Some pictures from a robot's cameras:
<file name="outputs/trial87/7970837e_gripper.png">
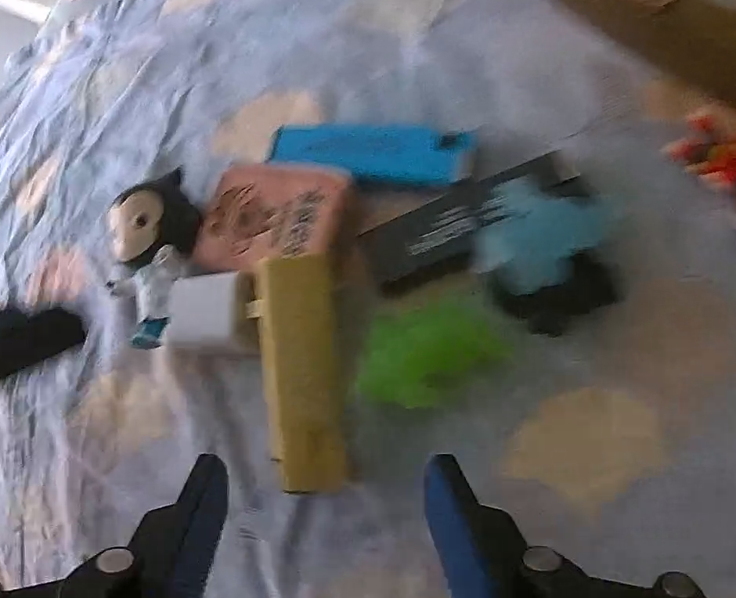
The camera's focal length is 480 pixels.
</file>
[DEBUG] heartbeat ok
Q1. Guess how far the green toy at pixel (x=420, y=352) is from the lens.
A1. About 14.3 cm.

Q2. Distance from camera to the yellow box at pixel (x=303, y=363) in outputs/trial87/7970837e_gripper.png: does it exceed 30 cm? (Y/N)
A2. N.

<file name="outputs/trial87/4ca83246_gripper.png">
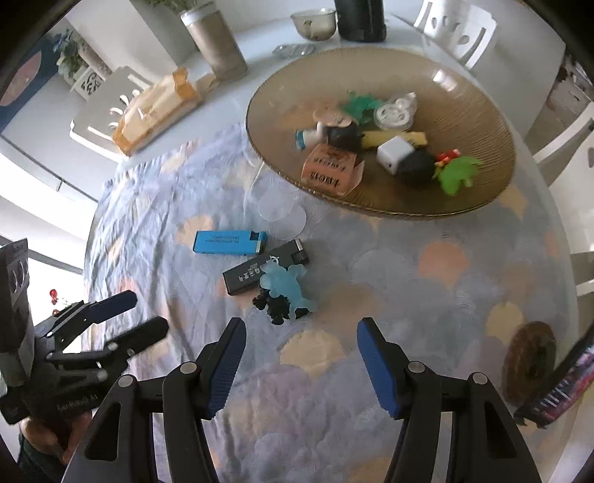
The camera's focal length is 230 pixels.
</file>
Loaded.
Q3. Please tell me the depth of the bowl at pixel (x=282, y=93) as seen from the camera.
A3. About 21.1 cm.

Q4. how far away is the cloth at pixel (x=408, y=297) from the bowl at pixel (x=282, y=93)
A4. About 25.4 cm.

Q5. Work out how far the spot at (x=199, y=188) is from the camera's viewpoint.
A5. About 26.0 cm.

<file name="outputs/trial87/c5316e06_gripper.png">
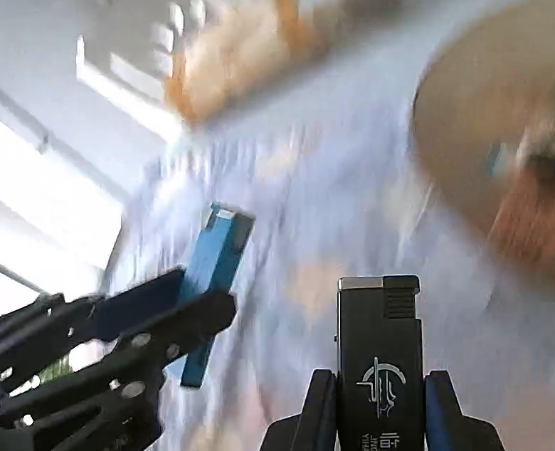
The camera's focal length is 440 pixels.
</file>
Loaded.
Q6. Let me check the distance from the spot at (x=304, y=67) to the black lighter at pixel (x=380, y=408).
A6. About 47.8 cm.

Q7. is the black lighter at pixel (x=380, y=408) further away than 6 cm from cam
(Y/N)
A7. Y.

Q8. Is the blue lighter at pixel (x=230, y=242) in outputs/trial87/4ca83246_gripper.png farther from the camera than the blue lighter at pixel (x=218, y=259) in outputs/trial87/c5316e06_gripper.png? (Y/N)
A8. Y.

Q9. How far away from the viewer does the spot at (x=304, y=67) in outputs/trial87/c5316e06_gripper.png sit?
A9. About 51.7 cm.

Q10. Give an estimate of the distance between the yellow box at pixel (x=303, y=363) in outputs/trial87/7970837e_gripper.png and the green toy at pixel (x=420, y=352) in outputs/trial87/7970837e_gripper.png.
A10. About 3.6 cm.

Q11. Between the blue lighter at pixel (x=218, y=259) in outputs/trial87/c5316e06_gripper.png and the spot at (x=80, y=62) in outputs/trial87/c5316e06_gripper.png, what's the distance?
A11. About 62.5 cm.

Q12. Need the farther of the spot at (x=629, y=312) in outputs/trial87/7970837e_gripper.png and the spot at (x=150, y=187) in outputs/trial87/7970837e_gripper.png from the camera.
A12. The spot at (x=150, y=187) in outputs/trial87/7970837e_gripper.png.

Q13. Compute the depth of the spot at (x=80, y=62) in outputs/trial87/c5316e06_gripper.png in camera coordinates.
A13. About 64.3 cm.

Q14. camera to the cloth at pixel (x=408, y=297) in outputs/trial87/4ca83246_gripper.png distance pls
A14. About 17.8 cm.

